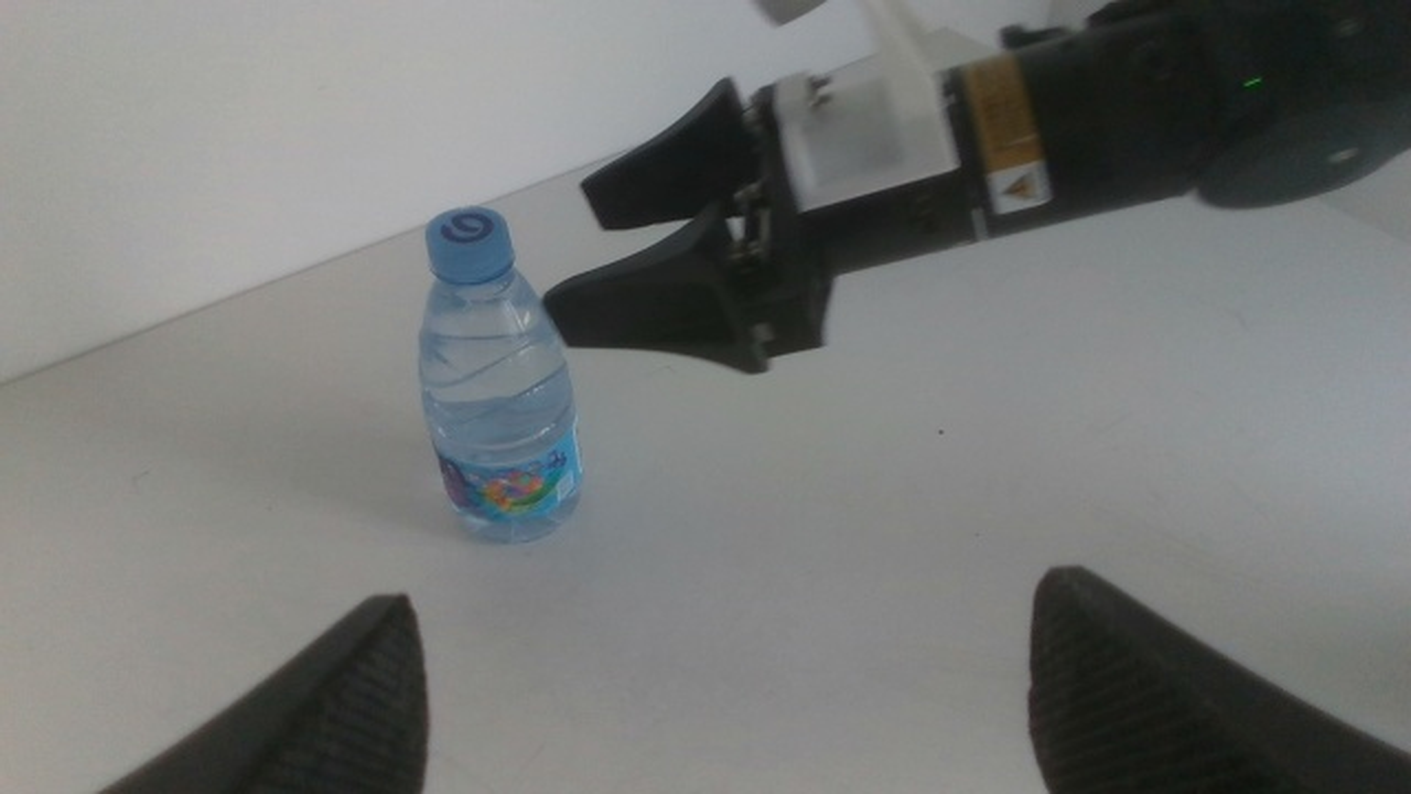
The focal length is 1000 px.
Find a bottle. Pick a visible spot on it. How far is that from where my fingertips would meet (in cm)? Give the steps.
Where the fingertips would meet: pixel (748, 640), depth ≈ 11.9 cm
Bottle: pixel (497, 398), depth ≈ 41.7 cm
Ahead = object depth - fingertip depth = 41.7 - 11.9 = 29.8 cm
Right of the fingertips ≈ -9.6 cm
Down from the fingertips ≈ -3.0 cm
Straight-line distance = √(ahead² + right² + down²) = √(29.8² + (-9.6)² + (-3.0)²) = 31.5 cm
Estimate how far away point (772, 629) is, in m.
0.445
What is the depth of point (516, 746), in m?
0.406
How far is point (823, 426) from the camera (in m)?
0.534
